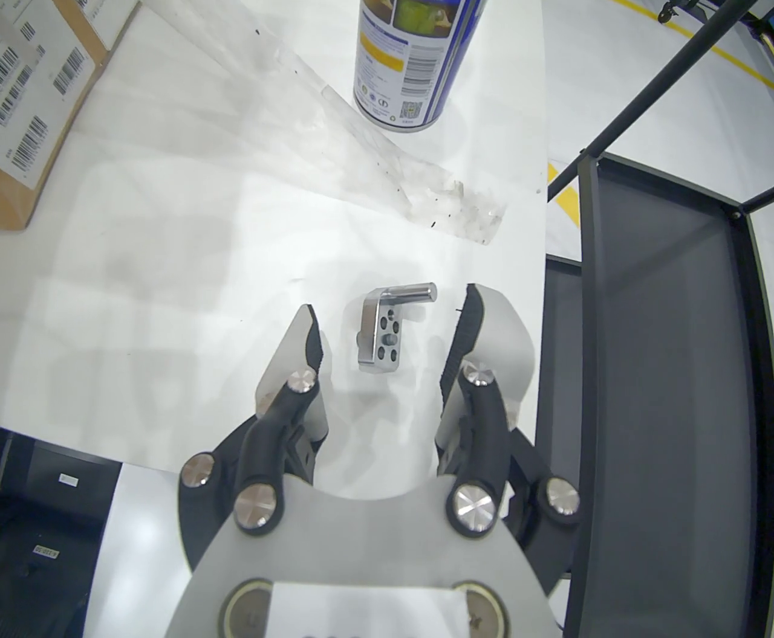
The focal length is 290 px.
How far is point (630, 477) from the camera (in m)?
0.346
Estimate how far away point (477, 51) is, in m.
0.218
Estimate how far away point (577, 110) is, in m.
1.010
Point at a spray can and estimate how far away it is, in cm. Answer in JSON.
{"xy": [412, 45], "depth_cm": 13.8}
